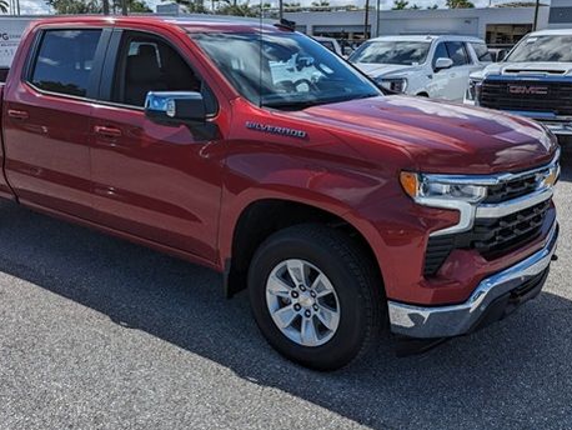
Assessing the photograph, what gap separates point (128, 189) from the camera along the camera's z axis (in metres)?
4.12

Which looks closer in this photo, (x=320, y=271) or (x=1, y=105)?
(x=320, y=271)

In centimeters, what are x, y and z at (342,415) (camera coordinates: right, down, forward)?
(28, 98, 313)

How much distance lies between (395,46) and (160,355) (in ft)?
30.4

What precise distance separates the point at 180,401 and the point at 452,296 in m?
1.45

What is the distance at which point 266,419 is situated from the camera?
10.1 ft

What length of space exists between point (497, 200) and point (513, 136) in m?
0.47

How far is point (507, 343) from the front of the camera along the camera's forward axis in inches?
151

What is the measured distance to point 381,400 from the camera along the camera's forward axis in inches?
128

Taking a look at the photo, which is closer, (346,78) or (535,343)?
(535,343)

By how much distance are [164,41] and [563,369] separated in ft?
10.2

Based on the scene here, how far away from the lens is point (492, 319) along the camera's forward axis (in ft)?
10.6

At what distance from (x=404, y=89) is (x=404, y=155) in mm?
7402

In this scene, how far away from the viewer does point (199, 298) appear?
4.45 meters

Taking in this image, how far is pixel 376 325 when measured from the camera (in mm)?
3260

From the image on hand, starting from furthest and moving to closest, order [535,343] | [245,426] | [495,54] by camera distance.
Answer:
[495,54] → [535,343] → [245,426]

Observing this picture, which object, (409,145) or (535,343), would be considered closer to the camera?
(409,145)

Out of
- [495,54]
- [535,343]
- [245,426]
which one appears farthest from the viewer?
[495,54]

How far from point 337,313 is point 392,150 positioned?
908 mm

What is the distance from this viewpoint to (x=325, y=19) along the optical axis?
37247 mm

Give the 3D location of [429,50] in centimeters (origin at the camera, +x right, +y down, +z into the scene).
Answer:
(255, -294, 1113)

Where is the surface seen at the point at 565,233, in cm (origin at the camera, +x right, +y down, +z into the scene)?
(260, 17, 592)

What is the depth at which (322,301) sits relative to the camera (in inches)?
134
